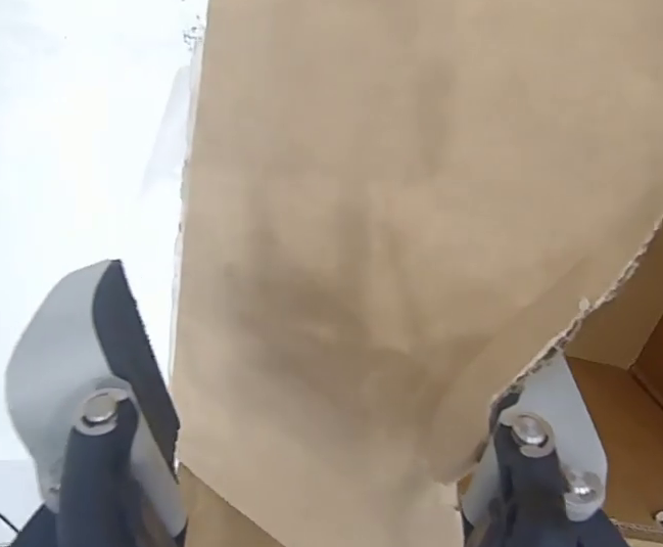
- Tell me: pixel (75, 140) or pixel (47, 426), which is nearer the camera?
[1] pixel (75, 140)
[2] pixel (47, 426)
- 2
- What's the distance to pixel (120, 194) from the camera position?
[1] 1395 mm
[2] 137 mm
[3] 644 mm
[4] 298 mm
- 4
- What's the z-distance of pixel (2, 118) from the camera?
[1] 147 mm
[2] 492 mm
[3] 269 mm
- 3
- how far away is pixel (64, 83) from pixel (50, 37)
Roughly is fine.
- 24 mm.
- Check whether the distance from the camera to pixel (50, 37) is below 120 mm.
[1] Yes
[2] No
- 2
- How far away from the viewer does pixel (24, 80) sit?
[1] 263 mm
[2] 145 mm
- 1
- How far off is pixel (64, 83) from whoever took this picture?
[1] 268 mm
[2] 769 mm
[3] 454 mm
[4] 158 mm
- 1
